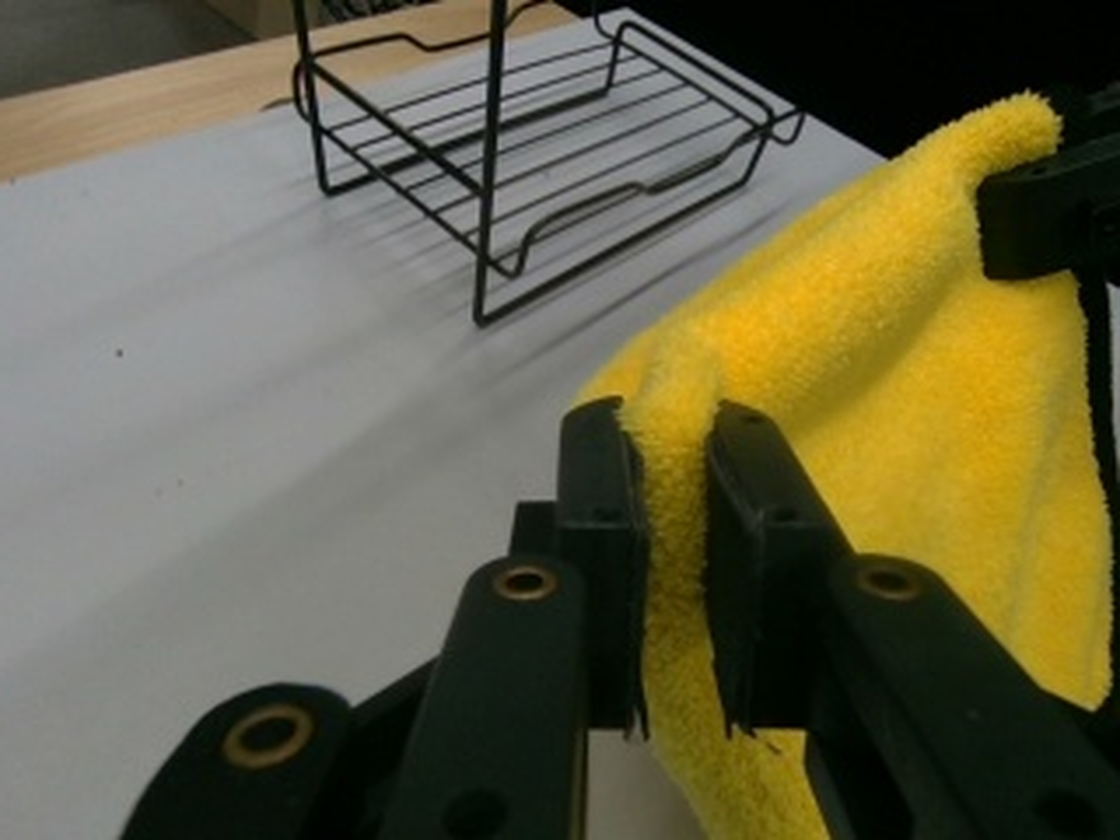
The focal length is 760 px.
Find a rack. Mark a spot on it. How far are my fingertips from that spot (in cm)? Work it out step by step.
Where the fingertips would meet: pixel (650, 470), depth: about 11.4 cm
Rack: pixel (603, 131), depth: about 43.0 cm
Ahead = object depth - fingertip depth = 43.0 - 11.4 = 31.6 cm
Right of the fingertips: about 0.1 cm
Down from the fingertips: about -17.2 cm
Distance = sqrt(ahead^2 + right^2 + down^2) = sqrt(31.6^2 + 0.1^2 + (-17.2)^2) = 36.0 cm
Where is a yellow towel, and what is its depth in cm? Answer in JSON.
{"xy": [922, 369], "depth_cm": 13.4}
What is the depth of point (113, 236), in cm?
30.6
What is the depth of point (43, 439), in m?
0.24
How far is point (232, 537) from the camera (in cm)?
23.5
